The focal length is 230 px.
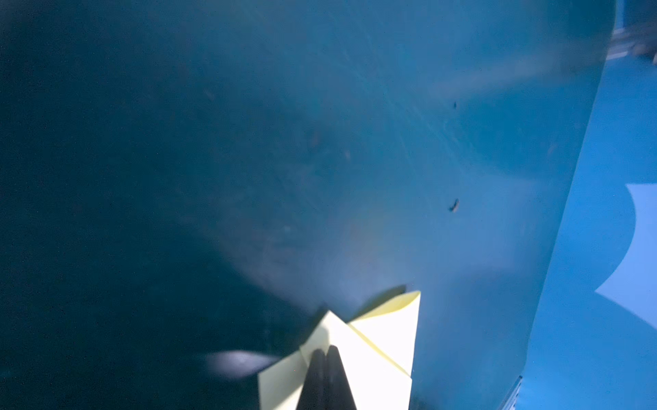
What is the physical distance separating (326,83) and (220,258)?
6.4cm

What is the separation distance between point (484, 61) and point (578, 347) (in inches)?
22.70

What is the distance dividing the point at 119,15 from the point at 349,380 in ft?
0.443

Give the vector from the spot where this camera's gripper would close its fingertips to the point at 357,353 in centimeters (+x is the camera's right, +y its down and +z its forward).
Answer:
(1.5, 0.8, 1.1)

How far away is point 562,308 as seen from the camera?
439mm

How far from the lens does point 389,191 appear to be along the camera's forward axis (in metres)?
0.108

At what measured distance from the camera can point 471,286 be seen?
18.8 cm

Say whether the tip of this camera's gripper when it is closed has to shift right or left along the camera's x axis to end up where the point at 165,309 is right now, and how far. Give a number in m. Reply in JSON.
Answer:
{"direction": "left", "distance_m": 0.042}

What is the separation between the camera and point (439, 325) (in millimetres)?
162

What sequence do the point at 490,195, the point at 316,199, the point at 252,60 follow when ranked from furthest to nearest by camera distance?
the point at 490,195 → the point at 316,199 → the point at 252,60

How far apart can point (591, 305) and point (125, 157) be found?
666 mm

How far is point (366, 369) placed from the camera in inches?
4.40

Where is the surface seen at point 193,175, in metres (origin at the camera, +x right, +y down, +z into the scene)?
(-0.035, -0.010, 0.060)

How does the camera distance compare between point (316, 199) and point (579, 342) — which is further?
point (579, 342)

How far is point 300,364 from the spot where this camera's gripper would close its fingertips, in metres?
0.011

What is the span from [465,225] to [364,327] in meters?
0.105

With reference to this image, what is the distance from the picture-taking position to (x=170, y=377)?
6.5cm

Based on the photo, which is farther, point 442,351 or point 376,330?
point 442,351

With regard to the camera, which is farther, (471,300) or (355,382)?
(471,300)

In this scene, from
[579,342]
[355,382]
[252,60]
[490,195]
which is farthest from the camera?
[579,342]

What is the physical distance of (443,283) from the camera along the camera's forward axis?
154 millimetres

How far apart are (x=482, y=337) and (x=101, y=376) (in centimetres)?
29.1

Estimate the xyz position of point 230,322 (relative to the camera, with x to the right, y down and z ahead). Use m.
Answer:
(-0.030, 0.032, 0.073)

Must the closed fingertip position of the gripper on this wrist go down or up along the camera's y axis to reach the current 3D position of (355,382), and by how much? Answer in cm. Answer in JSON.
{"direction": "down", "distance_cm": 2.3}

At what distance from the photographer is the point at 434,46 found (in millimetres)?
111

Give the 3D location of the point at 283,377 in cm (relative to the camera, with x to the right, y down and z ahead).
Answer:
(-1.6, 5.7, 8.6)

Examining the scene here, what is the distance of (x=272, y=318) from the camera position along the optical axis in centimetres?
8.1
